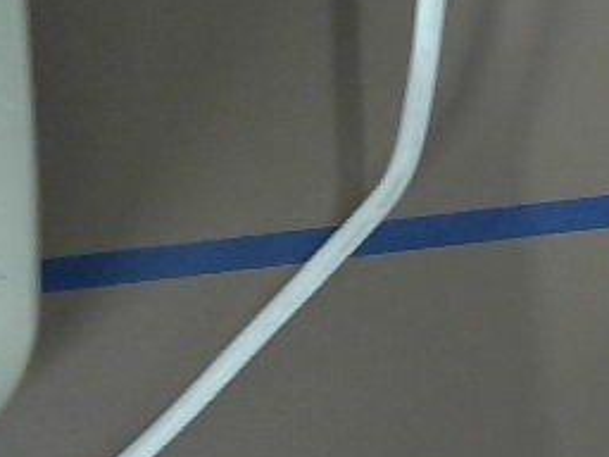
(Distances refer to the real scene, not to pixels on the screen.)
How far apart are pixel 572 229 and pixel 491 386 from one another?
0.05 metres

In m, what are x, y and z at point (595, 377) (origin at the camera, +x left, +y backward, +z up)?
(-0.088, -0.332, -0.046)

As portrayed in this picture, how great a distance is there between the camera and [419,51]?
0.32 metres

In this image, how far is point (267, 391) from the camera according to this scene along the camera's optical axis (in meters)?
0.34

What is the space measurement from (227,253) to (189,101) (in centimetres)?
4.6

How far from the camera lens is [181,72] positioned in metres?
0.33

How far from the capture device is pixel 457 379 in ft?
1.10

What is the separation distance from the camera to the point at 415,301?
33.4cm

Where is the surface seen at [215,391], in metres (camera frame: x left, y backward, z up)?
(0.026, -0.343, -0.048)

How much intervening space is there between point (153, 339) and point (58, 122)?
0.07 m

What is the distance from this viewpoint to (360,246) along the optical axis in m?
0.33

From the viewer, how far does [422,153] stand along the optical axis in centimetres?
33.0

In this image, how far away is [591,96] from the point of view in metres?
0.32

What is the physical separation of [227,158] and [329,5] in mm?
54

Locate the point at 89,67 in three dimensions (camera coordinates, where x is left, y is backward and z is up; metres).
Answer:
(0.062, -0.336, 0.047)

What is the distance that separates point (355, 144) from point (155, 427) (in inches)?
4.06

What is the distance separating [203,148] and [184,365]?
0.07 meters

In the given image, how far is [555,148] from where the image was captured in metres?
0.33
